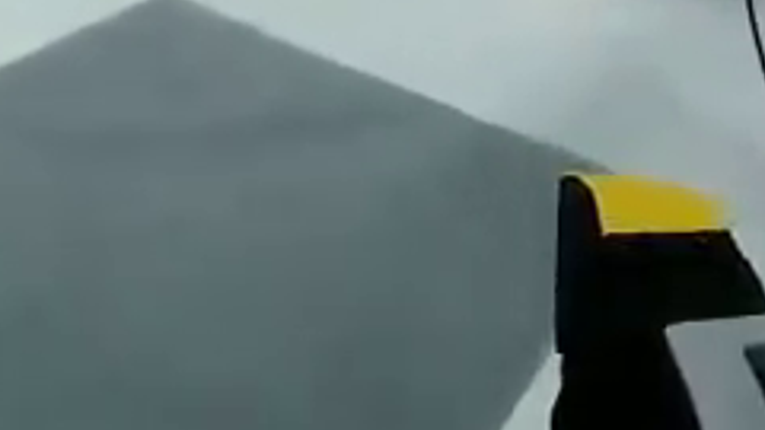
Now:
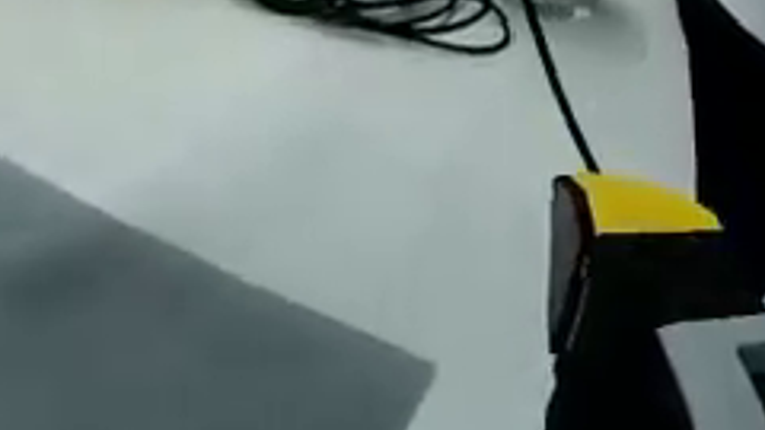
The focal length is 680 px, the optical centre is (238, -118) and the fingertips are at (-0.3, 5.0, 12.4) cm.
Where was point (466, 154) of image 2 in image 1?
[640, 54]
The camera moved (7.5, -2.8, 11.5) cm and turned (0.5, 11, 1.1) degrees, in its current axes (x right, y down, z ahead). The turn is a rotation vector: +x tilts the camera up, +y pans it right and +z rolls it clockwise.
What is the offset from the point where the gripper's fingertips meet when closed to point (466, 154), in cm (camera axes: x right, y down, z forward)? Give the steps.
In image 1: (640, 54)
Lens distortion: noticeable, but triangulation still works here
Corrected for the turn = (640, 54) rotated by (-0.5, -11, -1.1) degrees = (484, 39)
Disparity in y = 39 - 154 = -115 px
Pixels from centre = 39 - (-118) = 157 px
Depth = (focal length * move down - pixels from centre * move ahead) / disparity = (680 * (-2.8) - 157 * 11.5) / (-115) = (-1904 - 1805.5) / (-115) = -3709.5 / (-115) = 32.3 cm
Right of the camera ≈ 12.0 cm
Down from the camera ≈ 14.3 cm
From the fingertips = (right, down, depth) - fingertips = (12.0, 14.3, 32.3) - (-0.3, 5.0, 12.4) = (12.3, 9.3, 19.9) cm
Would closing now pinch that exact spot? no
